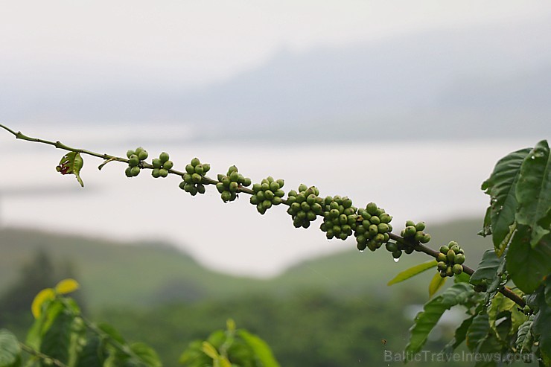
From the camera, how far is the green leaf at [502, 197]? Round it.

about 115 cm

